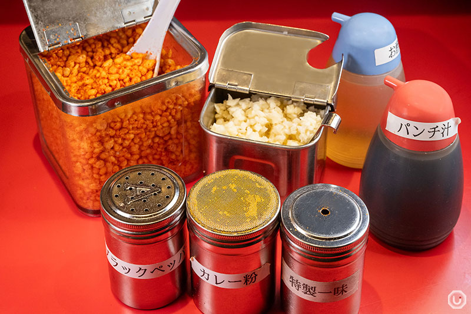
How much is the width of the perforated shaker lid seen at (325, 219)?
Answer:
The real width of the perforated shaker lid seen at (325, 219) is roughly 2.0 inches.
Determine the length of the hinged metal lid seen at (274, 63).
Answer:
Lengthwise, the hinged metal lid seen at (274, 63) comes in at around 3.7 inches.
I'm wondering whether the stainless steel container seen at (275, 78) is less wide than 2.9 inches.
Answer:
no
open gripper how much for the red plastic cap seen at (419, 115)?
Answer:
The true width of the red plastic cap seen at (419, 115) is 1.8 inches.
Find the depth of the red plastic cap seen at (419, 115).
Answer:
The camera is separated from the red plastic cap seen at (419, 115) by 22.3 inches.
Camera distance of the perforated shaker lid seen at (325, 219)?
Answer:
Seen from the camera, the perforated shaker lid seen at (325, 219) lies at a depth of 21.3 inches.
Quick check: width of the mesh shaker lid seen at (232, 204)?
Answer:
The breadth of the mesh shaker lid seen at (232, 204) is about 2.2 inches.
